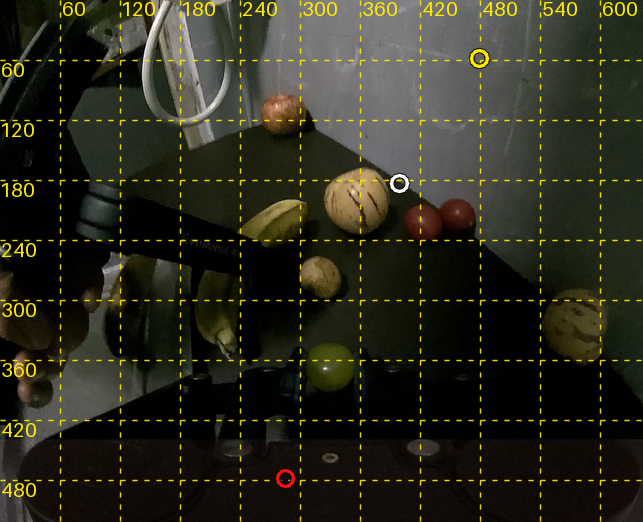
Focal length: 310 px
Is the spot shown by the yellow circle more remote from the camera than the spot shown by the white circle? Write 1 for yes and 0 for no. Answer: 0
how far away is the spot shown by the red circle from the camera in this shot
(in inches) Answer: The depth of the spot shown by the red circle is 1.8 inches.
